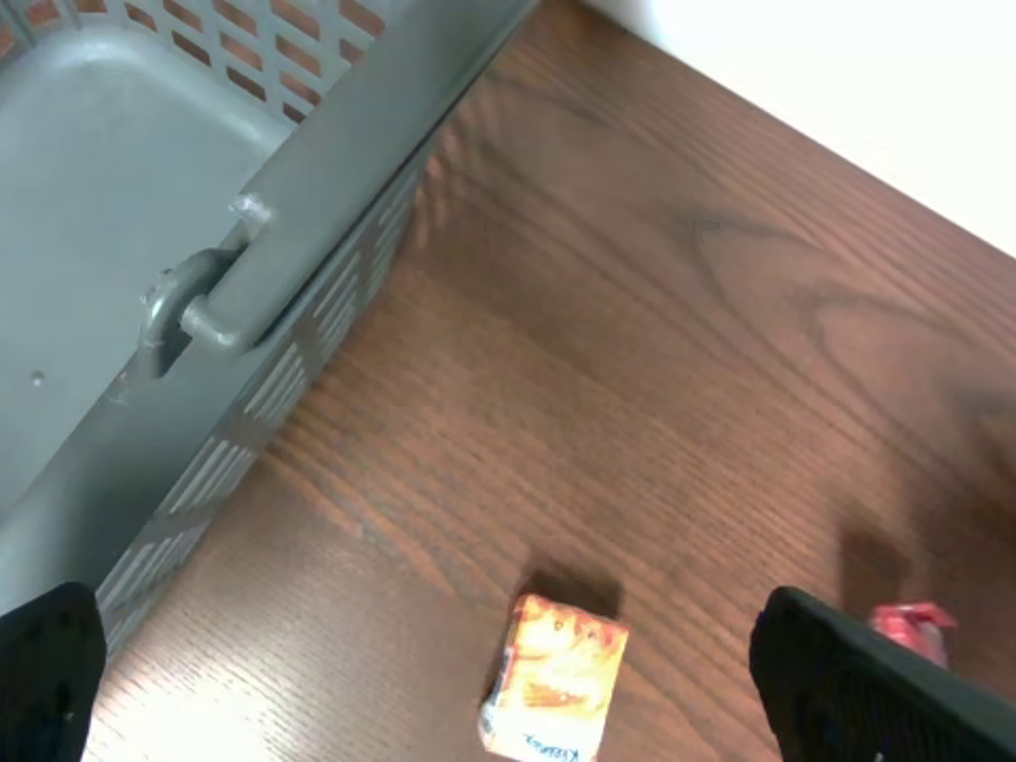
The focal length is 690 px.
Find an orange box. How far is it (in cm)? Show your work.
Pixel: (547, 708)
Edge pixels: (502, 669), (608, 704)
Apparent span = √((608 − 502)² + (704 − 669)²) = 112 px
True span ≈ 5.3 cm
Depth = focal length × true span ÷ apparent span = 690 × 5.3 ÷ 112 = 32.7 cm
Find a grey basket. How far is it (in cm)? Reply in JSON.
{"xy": [66, 255], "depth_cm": 37.6}
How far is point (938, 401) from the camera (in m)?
0.398
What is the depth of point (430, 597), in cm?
36.0
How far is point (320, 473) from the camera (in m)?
0.368
